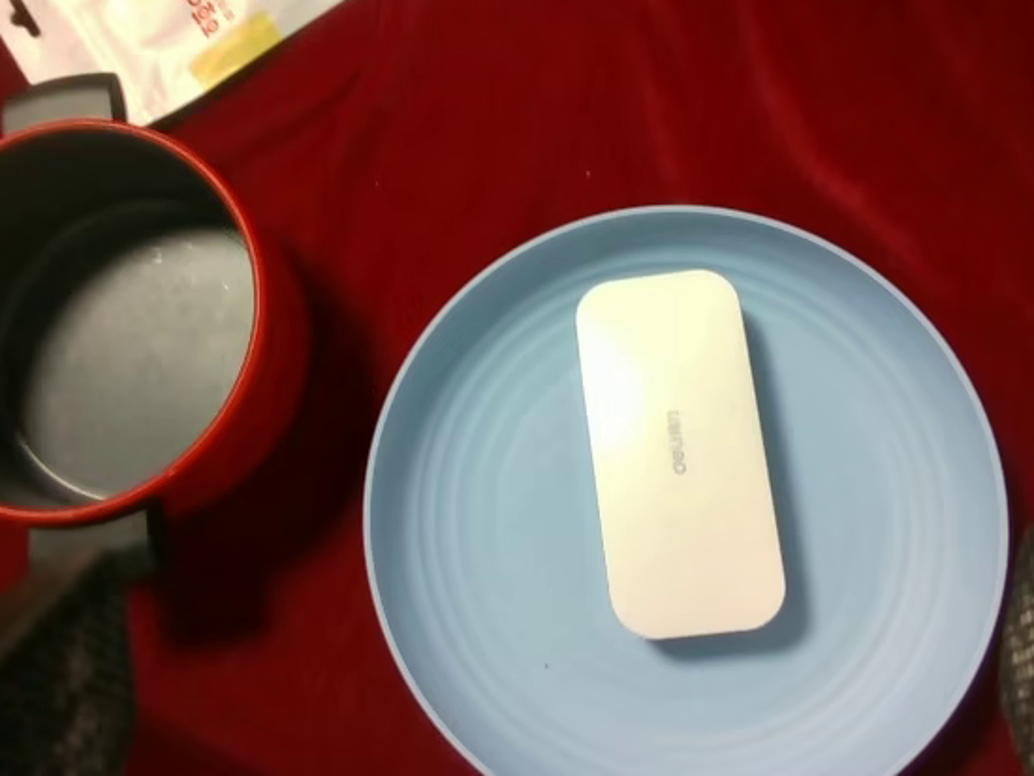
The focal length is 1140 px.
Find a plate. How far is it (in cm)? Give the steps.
Pixel: (512, 649)
Edges: (365, 491), (1004, 491)
Apparent size = 1004 - 365 = 639 px
True size: about 22.3 cm
Depth = focal length * true size / apparent size = 1140 * 22.3 / 639 = 39.8 cm
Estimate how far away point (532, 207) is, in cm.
46.4
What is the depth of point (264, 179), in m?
0.480
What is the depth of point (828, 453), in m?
0.425
